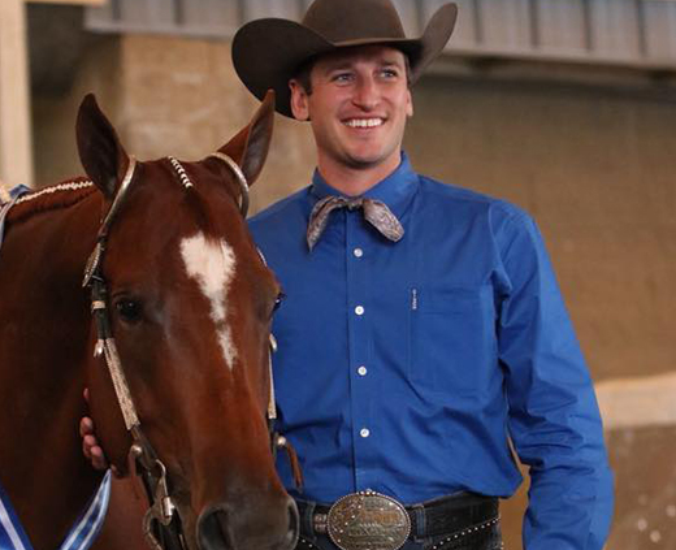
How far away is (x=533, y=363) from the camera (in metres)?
4.67

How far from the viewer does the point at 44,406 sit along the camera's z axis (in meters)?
4.84

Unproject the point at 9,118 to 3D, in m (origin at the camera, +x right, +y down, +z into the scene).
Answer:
(-1.32, -0.63, 11.69)

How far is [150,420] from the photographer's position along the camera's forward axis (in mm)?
4155

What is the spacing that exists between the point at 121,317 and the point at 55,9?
8.61 m

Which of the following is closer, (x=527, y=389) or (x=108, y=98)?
(x=527, y=389)

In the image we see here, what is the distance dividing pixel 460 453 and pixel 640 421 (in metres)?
7.12

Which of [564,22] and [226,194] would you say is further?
[564,22]

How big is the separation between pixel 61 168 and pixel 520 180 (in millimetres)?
4229

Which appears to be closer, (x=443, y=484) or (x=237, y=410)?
(x=237, y=410)

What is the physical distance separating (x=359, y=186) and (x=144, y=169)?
73 centimetres

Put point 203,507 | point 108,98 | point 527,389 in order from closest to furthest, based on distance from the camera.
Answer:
point 203,507 < point 527,389 < point 108,98

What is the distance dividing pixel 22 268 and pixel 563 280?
1315cm

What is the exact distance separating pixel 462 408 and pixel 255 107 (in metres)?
8.35

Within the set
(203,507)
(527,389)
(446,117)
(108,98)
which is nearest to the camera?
(203,507)

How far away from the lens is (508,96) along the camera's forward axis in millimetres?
17709

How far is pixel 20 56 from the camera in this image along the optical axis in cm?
1174

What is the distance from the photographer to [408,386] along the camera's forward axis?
4832mm

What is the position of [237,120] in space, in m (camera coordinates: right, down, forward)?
(-0.44, -0.68, 12.83)

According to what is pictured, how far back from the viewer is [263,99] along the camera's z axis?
5.07m

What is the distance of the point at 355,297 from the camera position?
16.1 ft

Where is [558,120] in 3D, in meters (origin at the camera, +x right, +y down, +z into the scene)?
(1.36, -0.95, 17.98)

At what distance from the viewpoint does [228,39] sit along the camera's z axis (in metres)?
13.1
